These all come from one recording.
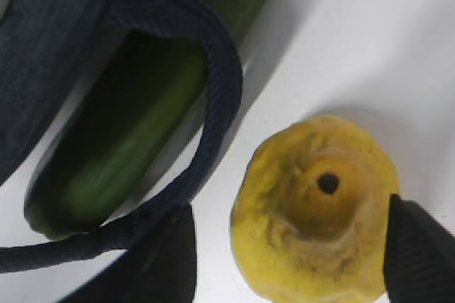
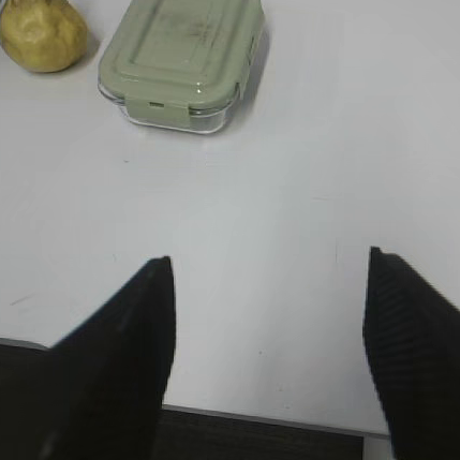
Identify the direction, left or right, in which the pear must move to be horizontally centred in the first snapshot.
left
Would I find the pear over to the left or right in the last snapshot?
left
